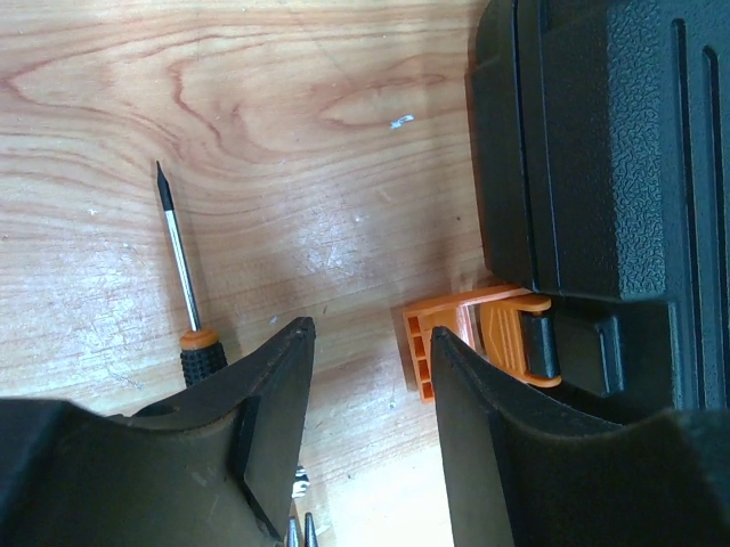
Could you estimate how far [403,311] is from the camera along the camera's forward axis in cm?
15.8

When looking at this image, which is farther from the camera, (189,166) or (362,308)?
(362,308)

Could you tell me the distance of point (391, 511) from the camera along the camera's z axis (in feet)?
0.571

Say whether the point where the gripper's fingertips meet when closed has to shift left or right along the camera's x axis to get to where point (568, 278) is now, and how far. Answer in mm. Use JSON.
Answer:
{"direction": "right", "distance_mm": 59}

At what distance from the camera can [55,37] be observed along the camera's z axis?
4.57 inches

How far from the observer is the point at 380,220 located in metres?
0.155

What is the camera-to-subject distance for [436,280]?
0.166m

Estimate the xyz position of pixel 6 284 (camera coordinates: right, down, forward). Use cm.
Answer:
(-10.0, 0.2, 12.0)

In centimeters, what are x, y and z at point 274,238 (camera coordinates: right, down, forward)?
(-3.1, -1.2, 14.4)

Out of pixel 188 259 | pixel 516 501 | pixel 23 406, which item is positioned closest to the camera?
pixel 23 406

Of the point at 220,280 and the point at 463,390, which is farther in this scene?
the point at 220,280

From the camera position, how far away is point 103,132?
0.403 ft

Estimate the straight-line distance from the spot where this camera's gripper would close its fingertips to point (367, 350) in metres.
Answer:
0.014

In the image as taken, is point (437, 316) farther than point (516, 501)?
Yes

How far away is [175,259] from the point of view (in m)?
0.134

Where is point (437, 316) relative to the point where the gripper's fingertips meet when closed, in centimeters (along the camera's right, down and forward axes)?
(2.4, -0.5, 0.7)

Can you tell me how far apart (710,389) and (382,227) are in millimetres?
109

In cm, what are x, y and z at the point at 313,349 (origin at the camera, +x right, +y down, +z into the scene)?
(-2.0, 2.5, 15.3)

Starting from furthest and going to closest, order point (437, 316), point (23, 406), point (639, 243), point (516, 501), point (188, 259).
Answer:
point (437, 316) > point (188, 259) > point (639, 243) > point (516, 501) > point (23, 406)

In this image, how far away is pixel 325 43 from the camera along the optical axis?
140mm

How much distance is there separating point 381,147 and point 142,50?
0.076 m

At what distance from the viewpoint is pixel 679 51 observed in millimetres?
106

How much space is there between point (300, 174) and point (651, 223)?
0.101 meters

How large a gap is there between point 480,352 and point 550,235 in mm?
59

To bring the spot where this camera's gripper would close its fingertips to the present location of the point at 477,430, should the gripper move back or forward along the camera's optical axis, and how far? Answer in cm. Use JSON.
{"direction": "back", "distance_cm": 6.8}

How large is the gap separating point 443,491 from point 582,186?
0.431ft

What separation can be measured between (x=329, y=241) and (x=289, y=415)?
0.196ft
